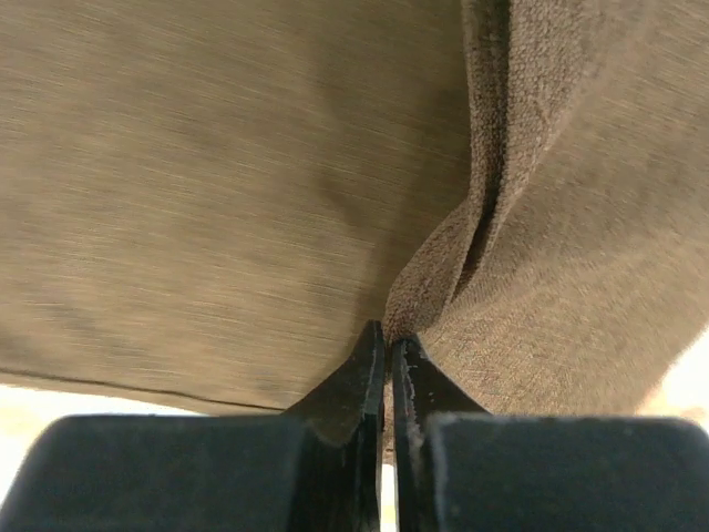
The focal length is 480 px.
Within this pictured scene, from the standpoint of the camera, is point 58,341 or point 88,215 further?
point 58,341

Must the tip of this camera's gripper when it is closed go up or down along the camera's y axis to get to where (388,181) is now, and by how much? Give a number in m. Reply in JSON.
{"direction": "up", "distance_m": 0.050}

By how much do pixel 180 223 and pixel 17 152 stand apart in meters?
0.052

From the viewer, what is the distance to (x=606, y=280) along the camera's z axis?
0.190 m

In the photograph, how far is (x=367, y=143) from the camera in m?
0.163

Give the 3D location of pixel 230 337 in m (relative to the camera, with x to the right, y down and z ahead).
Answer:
(-0.050, 0.029, 0.199)

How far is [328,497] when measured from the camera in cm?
4.4

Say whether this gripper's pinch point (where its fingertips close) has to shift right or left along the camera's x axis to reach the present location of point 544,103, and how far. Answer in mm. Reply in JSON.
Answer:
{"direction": "right", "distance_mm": 48}

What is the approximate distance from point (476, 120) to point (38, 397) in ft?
0.673

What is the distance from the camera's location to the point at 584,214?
17.2 centimetres

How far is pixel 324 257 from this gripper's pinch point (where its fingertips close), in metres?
0.047

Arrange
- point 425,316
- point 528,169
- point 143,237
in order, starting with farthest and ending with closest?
1. point 143,237
2. point 528,169
3. point 425,316

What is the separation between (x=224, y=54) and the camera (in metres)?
0.149

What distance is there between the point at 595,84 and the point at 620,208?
5.0 centimetres

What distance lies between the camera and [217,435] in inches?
1.32

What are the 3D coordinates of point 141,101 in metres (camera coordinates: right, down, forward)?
(-0.066, -0.051, 0.153)

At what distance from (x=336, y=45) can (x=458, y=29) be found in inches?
1.52

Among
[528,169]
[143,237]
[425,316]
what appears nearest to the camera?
[425,316]

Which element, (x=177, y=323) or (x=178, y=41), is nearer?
(x=178, y=41)

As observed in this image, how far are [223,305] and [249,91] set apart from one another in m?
0.082

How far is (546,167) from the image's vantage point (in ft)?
0.527

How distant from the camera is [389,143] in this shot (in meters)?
0.163

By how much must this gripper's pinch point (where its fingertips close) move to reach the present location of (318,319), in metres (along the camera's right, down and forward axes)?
(-0.026, 0.002, 0.050)

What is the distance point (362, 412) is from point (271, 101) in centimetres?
11.2

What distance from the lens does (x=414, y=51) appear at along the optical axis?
0.489 ft

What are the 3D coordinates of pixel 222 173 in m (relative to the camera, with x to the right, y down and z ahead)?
(-0.044, -0.031, 0.166)
